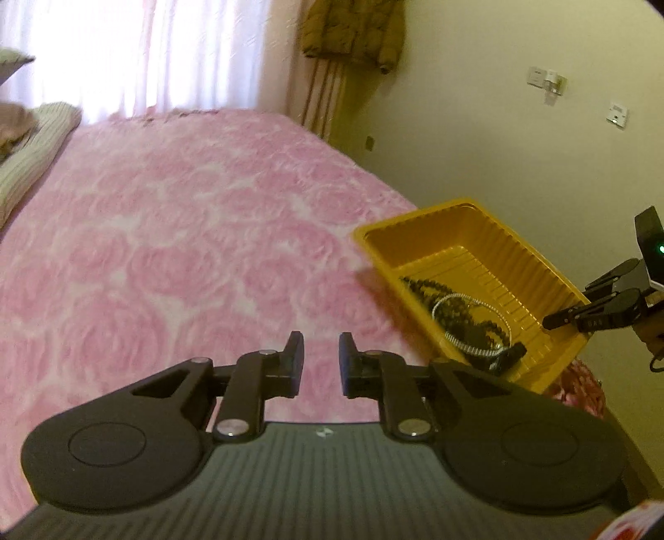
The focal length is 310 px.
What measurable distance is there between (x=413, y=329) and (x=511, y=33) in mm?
1405

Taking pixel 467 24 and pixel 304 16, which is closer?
pixel 467 24

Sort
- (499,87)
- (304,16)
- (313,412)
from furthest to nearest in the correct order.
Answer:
(304,16) → (499,87) → (313,412)

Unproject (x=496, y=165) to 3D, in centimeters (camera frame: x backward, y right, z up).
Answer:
(-117.5, 77.1, 43.5)

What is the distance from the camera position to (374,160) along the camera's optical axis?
6.319ft

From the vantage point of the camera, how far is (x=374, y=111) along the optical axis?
5.988 feet

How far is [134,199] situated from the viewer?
18.50 inches

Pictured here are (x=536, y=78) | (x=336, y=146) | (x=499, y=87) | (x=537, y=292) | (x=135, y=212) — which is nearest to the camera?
(x=537, y=292)

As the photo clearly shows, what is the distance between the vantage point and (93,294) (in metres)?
0.276

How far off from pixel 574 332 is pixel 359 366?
0.311 m

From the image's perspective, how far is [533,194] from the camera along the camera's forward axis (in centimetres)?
104.7

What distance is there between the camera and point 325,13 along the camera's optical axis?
4.395ft

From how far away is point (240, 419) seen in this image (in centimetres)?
6.1

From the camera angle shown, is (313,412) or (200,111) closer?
(313,412)

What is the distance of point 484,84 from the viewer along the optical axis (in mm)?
1102

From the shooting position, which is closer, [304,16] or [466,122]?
[466,122]

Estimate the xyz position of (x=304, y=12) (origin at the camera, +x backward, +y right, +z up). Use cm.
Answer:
(-136.6, -11.2, 146.2)

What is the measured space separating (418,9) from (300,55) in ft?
2.519

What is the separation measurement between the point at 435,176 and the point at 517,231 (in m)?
0.541

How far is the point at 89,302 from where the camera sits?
0.265 meters

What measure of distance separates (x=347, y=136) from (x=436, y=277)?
1.936 m

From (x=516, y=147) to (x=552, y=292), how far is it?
107.1 centimetres

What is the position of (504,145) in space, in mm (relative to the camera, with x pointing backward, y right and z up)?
(-1113, 789, 511)
